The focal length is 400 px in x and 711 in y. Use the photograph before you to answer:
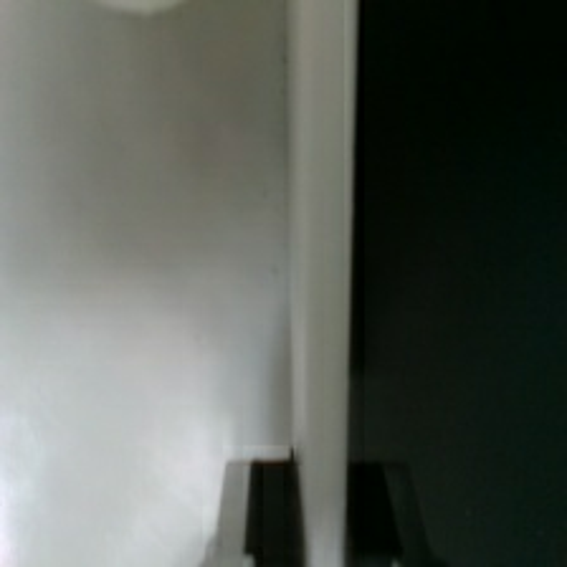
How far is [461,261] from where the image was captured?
0.12 metres

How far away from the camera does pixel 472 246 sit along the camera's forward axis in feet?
0.39
